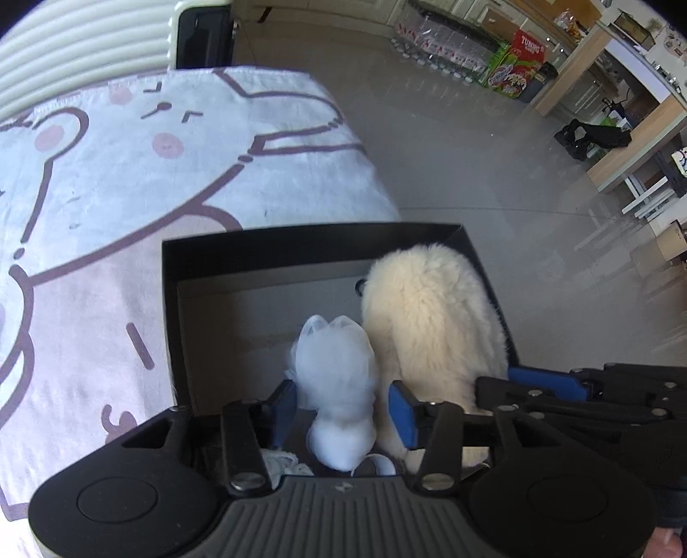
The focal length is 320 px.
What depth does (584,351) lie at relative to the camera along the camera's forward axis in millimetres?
605

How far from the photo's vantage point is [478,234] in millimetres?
602

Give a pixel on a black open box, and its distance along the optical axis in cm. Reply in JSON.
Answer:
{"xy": [275, 245], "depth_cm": 17.9}

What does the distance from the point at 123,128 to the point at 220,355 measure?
276 millimetres

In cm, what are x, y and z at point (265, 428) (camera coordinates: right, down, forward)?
(-2.6, 3.8, 10.2)

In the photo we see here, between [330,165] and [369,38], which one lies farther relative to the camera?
[369,38]

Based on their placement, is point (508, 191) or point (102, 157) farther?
point (508, 191)

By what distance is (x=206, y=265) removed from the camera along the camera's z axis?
0.570ft

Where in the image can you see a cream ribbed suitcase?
[86, 47]

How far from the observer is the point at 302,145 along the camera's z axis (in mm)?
293

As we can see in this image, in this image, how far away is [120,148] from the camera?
23.0 centimetres

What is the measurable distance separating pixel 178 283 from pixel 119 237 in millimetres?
89

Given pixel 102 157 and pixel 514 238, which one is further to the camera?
pixel 514 238

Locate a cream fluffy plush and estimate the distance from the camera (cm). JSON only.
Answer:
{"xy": [430, 318], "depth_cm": 17.4}

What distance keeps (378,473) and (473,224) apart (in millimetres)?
576

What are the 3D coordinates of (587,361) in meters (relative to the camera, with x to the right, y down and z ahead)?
(0.586, 0.112, 0.599)

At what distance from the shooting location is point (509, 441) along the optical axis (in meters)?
0.07

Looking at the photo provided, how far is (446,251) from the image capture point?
0.20 metres

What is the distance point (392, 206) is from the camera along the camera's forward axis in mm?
309

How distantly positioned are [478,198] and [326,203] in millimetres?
534
